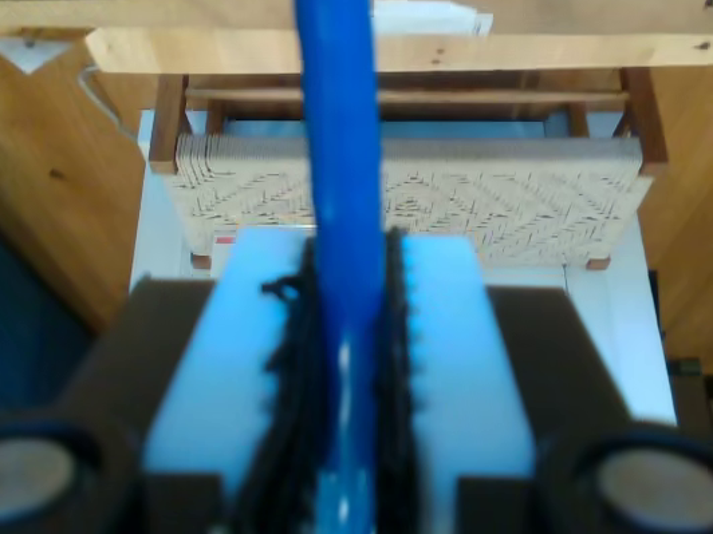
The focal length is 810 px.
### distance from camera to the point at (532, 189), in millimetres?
1508 millimetres or so.

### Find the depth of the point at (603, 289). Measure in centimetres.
The point at (603, 289) sits about 176.7 centimetres away.

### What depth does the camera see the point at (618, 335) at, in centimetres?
The depth is 171.2 centimetres.

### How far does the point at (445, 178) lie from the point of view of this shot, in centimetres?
It's roughly 146.9 centimetres from the lens.

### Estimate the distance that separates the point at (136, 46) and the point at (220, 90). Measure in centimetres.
Roughly 88.9 centimetres in a straight line.

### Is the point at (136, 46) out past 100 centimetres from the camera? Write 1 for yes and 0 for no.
0

